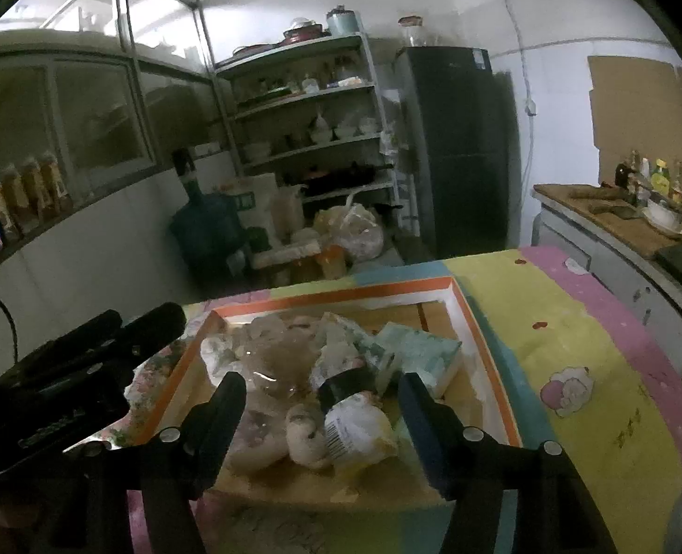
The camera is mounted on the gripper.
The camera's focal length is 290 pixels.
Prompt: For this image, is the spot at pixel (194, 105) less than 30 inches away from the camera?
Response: no

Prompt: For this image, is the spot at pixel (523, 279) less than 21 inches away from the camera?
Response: yes

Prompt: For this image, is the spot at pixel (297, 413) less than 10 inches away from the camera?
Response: yes

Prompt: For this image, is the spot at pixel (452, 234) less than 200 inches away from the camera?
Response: yes

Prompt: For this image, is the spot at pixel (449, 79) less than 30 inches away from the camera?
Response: no

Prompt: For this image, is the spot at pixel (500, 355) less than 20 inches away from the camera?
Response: yes

